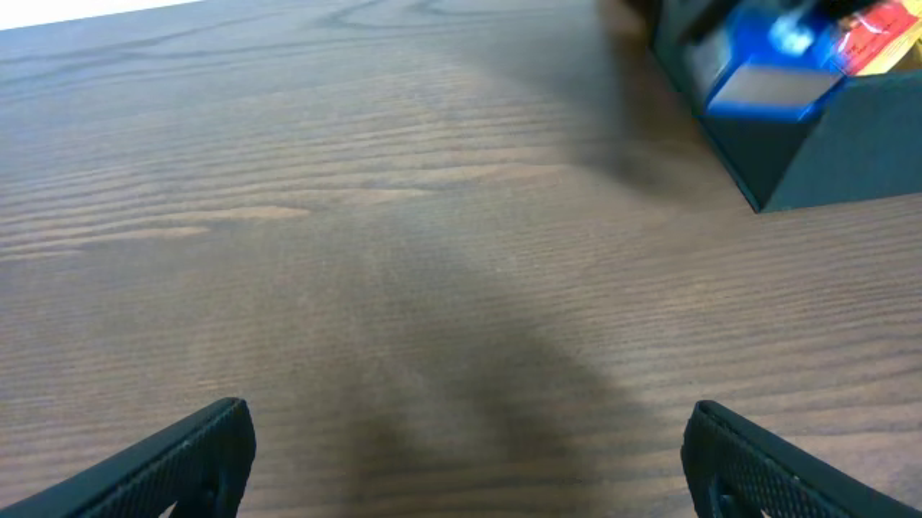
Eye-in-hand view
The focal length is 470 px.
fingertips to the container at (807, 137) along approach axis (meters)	0.151
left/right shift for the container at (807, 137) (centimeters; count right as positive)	16.2
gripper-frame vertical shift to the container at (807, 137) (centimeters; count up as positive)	2.8
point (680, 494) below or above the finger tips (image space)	below
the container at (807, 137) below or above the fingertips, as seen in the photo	above
